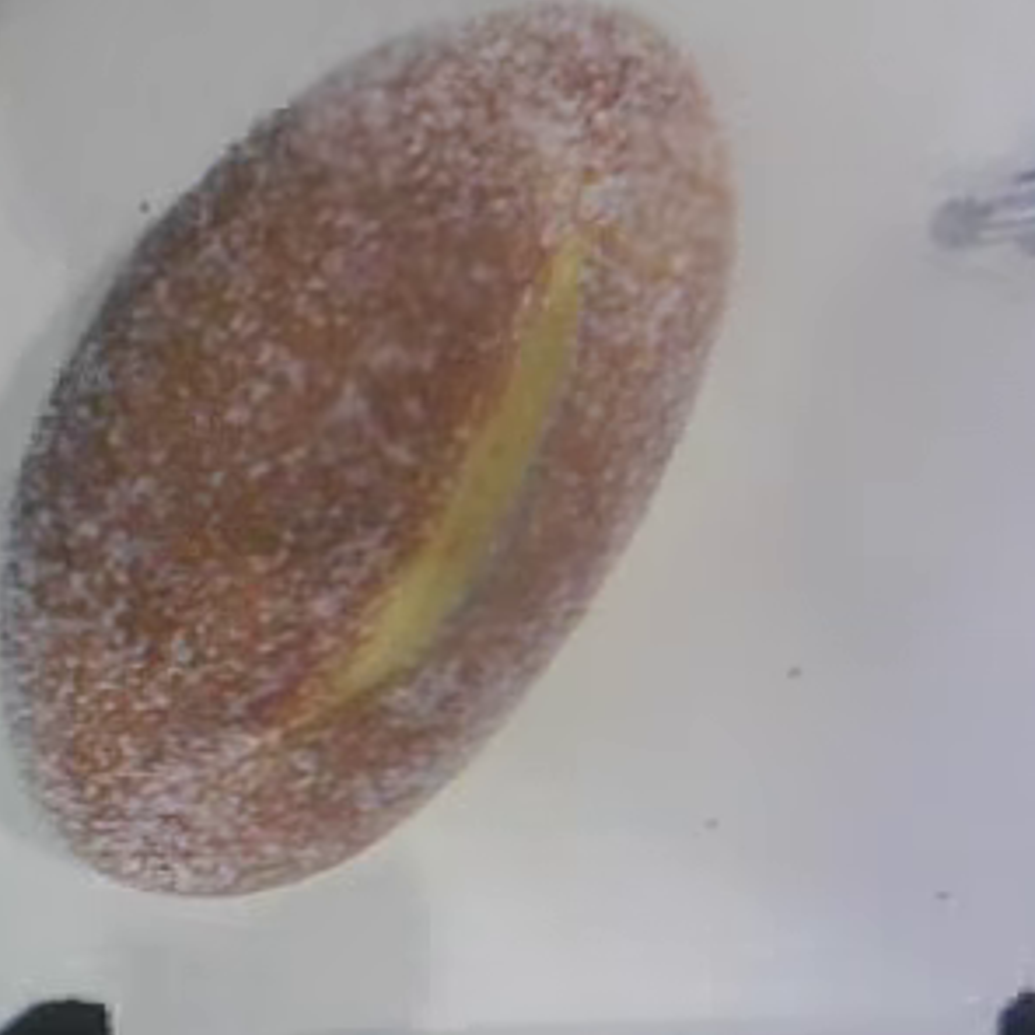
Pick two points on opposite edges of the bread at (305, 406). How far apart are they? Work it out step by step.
Actual size ~ 5.8 cm
Endpoints: (113, 289), (596, 584)
Size in pixels = sqrt((596 - 113)**2 + (584 - 289)**2) = 566 px
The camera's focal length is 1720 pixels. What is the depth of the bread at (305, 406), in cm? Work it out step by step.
Depth = focal length * actual size / size in pixels = 1720 * 5.8 / 566 = 17.6 cm
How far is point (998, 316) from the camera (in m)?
0.22
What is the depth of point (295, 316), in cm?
16.8
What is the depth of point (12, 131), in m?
0.23
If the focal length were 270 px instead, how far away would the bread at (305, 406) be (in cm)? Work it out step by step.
Depth = focal length * actual size / size in pixels = 270 * 5.8 / 566 = 2.8 cm
